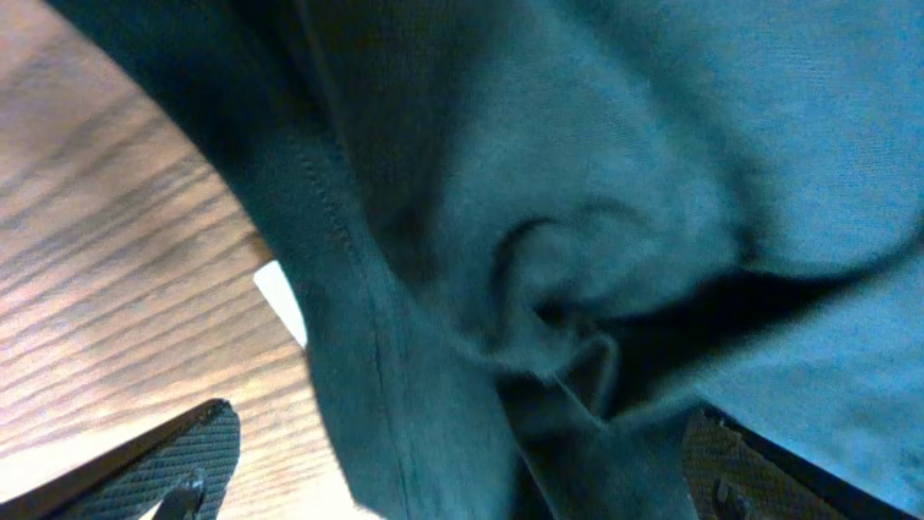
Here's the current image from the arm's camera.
<question>The garment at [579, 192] is the target. How far do I shift sideways and vertically to align?
1: 2.9 cm right; 3.7 cm up
2: 2.9 cm left; 3.7 cm up
3: 2.9 cm left; 3.7 cm down
4: 2.9 cm right; 3.7 cm down</question>
<answer>1</answer>
<question>What's the forward offset of the garment from the fingertips along the tool axis?
1: 1.9 cm
2: 4.0 cm</question>
<answer>2</answer>
